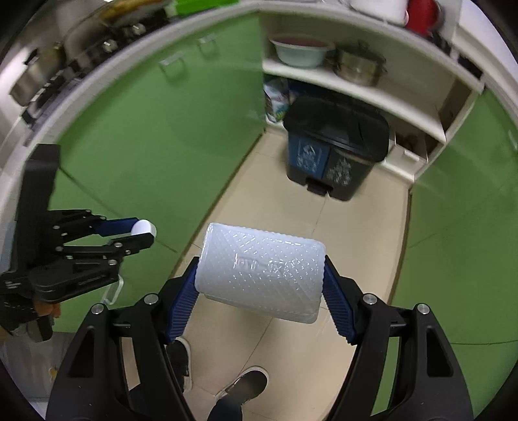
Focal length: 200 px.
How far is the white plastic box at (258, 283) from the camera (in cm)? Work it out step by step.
True span: about 4.4 cm
Edge pixels: (253, 312), (269, 231)
Apparent span = sqrt((269 - 253)^2 + (312 - 231)^2) = 83 px
Depth = focal length * true span / apparent span = 200 * 4.4 / 83 = 10.6 cm
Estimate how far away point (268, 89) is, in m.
0.90
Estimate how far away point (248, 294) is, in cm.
9.5
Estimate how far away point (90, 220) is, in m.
0.16
